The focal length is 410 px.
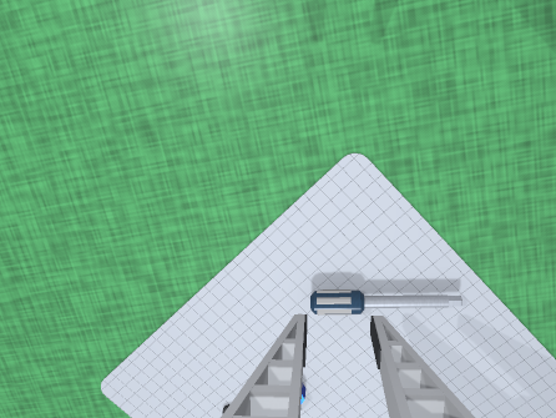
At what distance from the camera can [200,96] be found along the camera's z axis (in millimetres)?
293

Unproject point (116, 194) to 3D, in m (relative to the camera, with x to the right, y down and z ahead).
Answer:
(-0.123, -0.012, 0.324)

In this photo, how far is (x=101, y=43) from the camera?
29.2 centimetres

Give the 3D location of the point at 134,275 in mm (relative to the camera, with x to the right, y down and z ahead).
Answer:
(-115, 53, 342)

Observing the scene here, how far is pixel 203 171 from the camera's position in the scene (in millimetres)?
309

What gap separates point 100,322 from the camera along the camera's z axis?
14.16 inches

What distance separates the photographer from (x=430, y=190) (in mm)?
289

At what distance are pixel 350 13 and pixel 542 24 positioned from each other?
0.124m

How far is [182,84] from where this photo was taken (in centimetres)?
29.3

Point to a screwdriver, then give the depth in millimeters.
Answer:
(360, 301), 302 millimeters

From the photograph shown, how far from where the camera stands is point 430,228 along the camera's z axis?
11.65 inches

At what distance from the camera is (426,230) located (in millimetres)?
297
